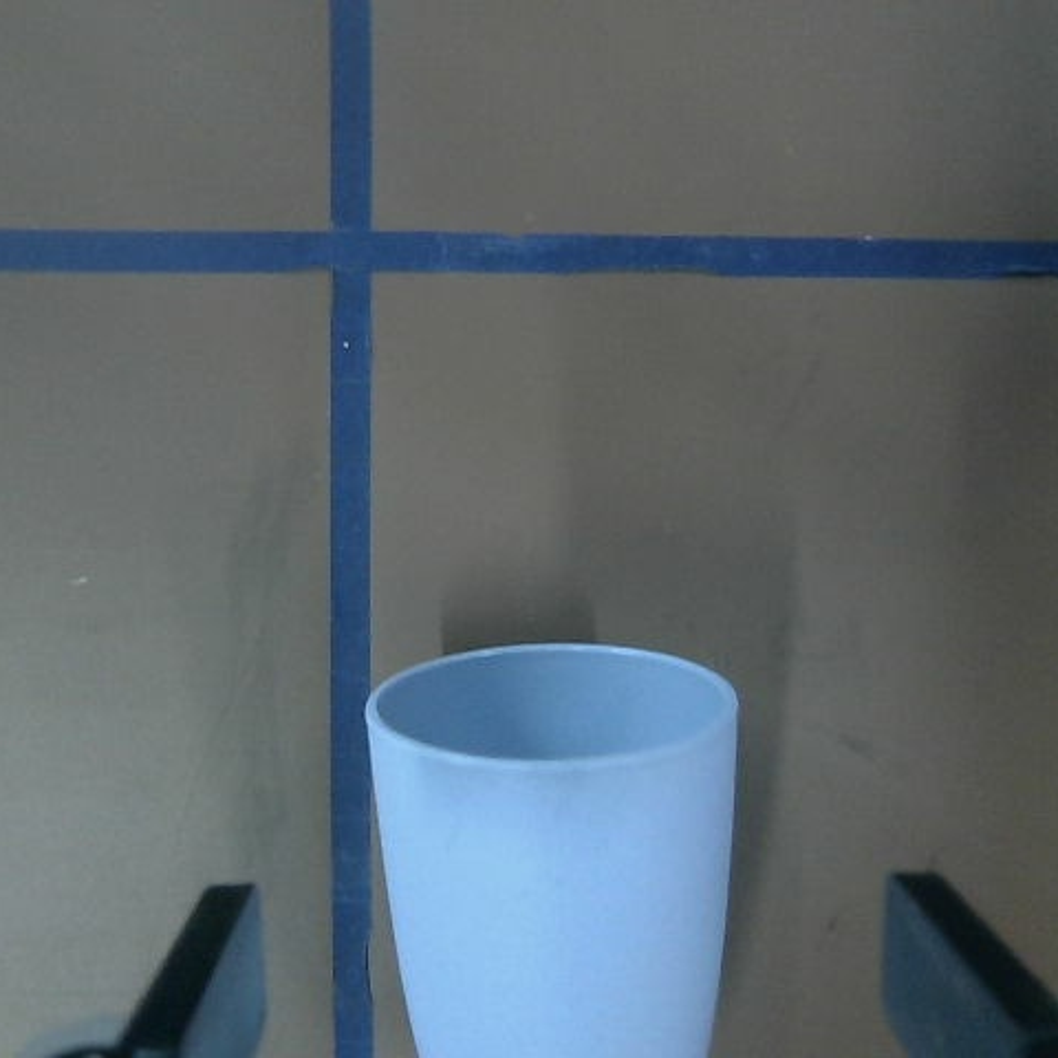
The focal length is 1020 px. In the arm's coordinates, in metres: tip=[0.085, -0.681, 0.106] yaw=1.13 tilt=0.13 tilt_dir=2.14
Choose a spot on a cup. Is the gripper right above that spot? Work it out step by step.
Cup: pixel (556, 776)
Spot straight below the gripper: (546, 849)
Error right in the image ≈ 0.001 m
Error up in the image ≈ 0.014 m
Image right, in the arm's axes = (cos(yaw), sin(yaw)) = (cos(1.13), sin(1.13)) = (0.427, 0.904)
Image up, in the arm's axes = (-sin(yaw), cos(yaw)) = (-0.904, 0.427)
Move = error right · image right + error up · image up = 0.001 · (0.427, 0.904) + 0.014 · (-0.904, 0.427) = (-0.012, 0.007) m
Goal = tip + move = (0.085, -0.681) + (-0.012, 0.007) = (0.073, -0.674) m
Distance to move = √((-0.012)² + 0.007²) = 0.014 m
Lined up (within 0.02 m)? 0.014 < 0.02, so yes
